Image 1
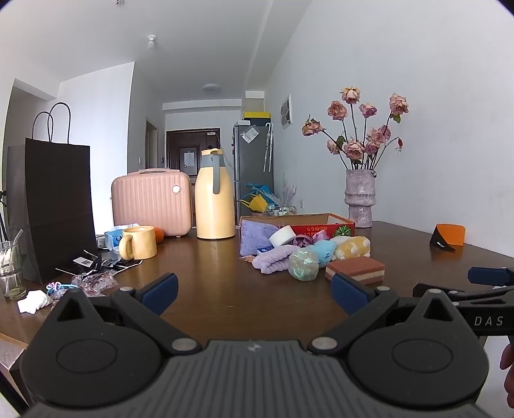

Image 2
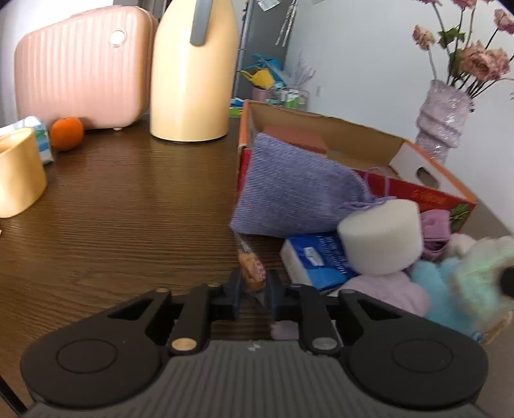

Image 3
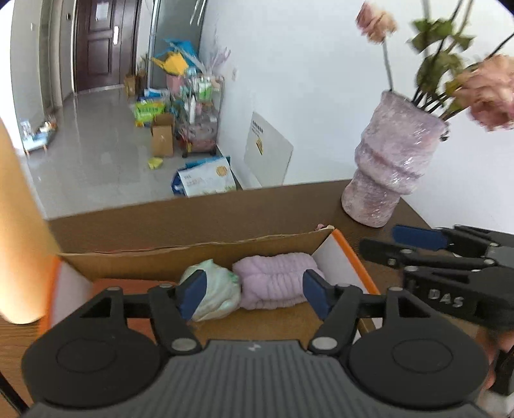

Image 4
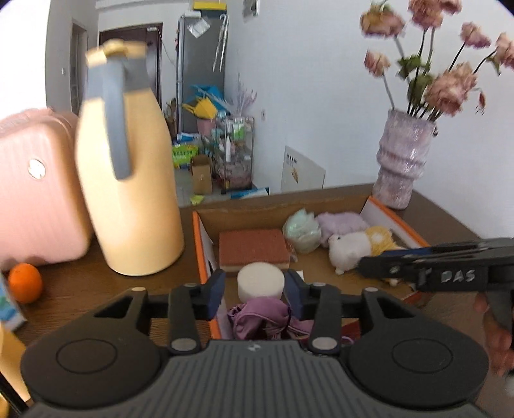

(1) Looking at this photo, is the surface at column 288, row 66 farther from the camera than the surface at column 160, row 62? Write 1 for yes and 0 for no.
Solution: 0
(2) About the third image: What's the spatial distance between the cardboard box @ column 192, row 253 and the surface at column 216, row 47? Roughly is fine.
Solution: 2070 mm.
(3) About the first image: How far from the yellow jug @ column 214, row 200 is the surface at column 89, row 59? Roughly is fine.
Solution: 3161 mm.
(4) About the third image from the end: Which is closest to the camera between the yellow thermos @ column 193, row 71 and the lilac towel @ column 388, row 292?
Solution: The lilac towel.
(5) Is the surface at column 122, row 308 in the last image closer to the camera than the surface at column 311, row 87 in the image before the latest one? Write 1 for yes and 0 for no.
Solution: 1
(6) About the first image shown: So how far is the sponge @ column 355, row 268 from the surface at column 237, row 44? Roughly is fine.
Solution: 3058 mm.
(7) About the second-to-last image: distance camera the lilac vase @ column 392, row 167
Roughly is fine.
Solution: 337 mm.
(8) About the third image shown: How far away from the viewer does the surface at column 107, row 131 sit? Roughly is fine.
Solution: 2058 mm.
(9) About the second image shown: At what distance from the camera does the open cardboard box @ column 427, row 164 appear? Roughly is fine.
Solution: 340 mm.
